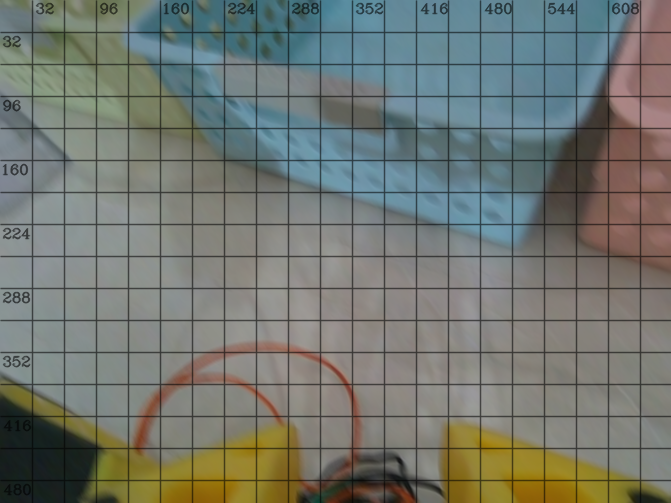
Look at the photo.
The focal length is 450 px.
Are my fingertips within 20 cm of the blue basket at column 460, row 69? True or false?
false
